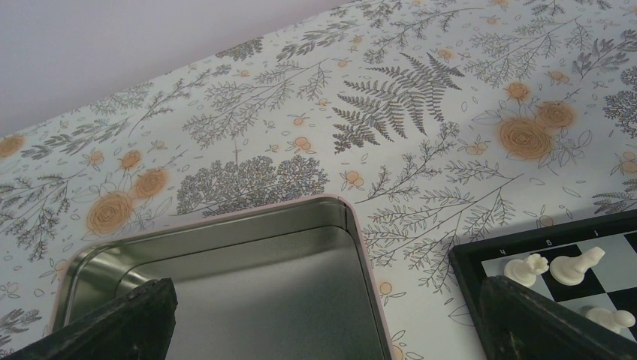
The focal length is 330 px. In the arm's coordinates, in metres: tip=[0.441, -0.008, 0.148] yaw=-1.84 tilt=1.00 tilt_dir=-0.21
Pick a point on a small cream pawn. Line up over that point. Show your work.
Small cream pawn: pixel (617, 320)
Where the gripper would land: (344, 343)
Gap right in the image: about 0.155 m
Gap up in the image: about 0.009 m
Image right, in the arm's axes = (cos(yaw), sin(yaw)) = (cos(-1.84), sin(-1.84)) = (-0.266, -0.964)
Image up, in the arm's axes = (-sin(yaw), cos(yaw)) = (0.964, -0.266)
Move = gap right * image right + gap up * image up = 0.155 * (-0.266, -0.964) + 0.009 * (0.964, -0.266) = (-0.033, -0.152) m
New position = tip + move = (0.441, -0.008) + (-0.033, -0.152) = (0.408, -0.160) m
Distance to move = sqrt((-0.033)^2 + (-0.152)^2) = 0.156 m
Already lined up (within 0.02 m)? 0.156 >= 0.02, so no
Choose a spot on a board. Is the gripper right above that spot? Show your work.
Board: pixel (607, 289)
Where the gripper would land: (344, 343)
Gap right in the image: about 0.163 m
Gap up in the image: about 0.027 m
Image right, in the arm's axes = (cos(yaw), sin(yaw)) = (cos(-1.84), sin(-1.84)) = (-0.266, -0.964)
Image up, in the arm's axes = (-sin(yaw), cos(yaw)) = (0.964, -0.266)
Move = gap right * image right + gap up * image up = 0.163 * (-0.266, -0.964) + 0.027 * (0.964, -0.266) = (-0.017, -0.164) m
New position = tip + move = (0.441, -0.008) + (-0.017, -0.164) = (0.424, -0.172) m
Distance to move = sqrt((-0.017)^2 + (-0.164)^2) = 0.165 m
Lined up (within 0.02 m)? 0.165 >= 0.02, so no
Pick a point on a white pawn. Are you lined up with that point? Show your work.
White pawn: pixel (569, 268)
Where the gripper would land: (344, 343)
Gap right in the image: about 0.141 m
Gap up in the image: about 0.039 m
Image right, in the arm's axes = (cos(yaw), sin(yaw)) = (cos(-1.84), sin(-1.84)) = (-0.266, -0.964)
Image up, in the arm's axes = (-sin(yaw), cos(yaw)) = (0.964, -0.266)
Move = gap right * image right + gap up * image up = 0.141 * (-0.266, -0.964) + 0.039 * (0.964, -0.266) = (0.000, -0.146) m
New position = tip + move = (0.441, -0.008) + (0.000, -0.146) = (0.441, -0.154) m
Distance to move = sqrt(0.000^2 + (-0.146)^2) = 0.146 m
Lined up (within 0.02 m)? 0.146 >= 0.02, so no
